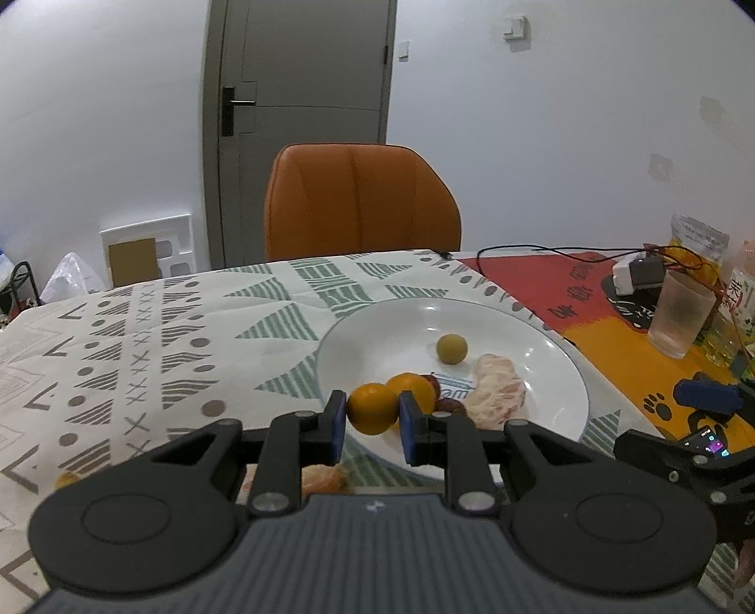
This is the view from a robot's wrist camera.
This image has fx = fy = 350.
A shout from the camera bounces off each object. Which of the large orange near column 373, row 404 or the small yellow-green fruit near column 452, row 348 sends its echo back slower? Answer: the small yellow-green fruit
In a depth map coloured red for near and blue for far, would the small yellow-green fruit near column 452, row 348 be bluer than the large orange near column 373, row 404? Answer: yes
